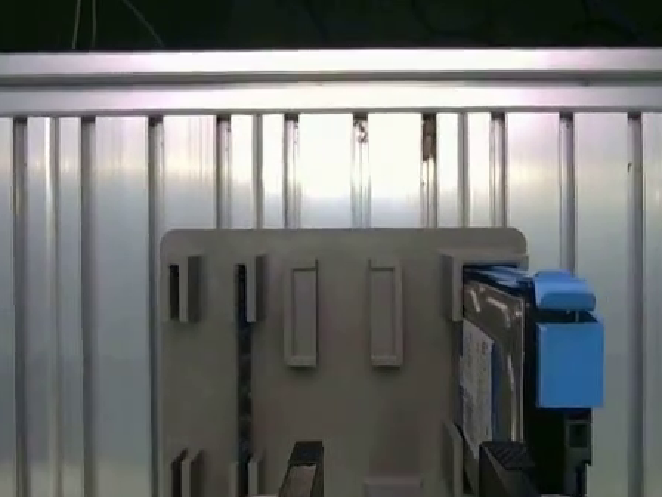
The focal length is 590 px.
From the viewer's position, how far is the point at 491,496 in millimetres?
139

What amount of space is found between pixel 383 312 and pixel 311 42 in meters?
0.95

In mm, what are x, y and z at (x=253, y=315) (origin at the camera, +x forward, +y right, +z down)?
(312, -40, 35)

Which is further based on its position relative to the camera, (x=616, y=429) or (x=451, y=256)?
(x=616, y=429)

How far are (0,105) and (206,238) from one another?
14.6 centimetres

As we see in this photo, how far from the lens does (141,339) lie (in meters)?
0.35

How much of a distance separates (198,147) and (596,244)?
0.780 feet

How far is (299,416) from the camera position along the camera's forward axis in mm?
334

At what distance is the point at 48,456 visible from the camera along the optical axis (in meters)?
0.35

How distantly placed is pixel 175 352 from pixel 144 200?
0.09m

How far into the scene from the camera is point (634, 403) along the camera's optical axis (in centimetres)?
33.0

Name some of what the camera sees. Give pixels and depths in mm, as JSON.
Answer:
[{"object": "ribbed metal table", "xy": [46, 250], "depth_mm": 351}, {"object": "disk", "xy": [532, 358], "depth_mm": 182}]

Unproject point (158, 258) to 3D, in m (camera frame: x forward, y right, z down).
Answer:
(0.348, -0.100, 0.005)

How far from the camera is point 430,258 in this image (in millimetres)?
328

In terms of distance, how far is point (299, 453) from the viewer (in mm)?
146

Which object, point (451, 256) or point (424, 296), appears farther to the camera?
point (424, 296)

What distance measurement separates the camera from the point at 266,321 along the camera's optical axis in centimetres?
33.4

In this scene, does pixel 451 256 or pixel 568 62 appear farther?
pixel 568 62
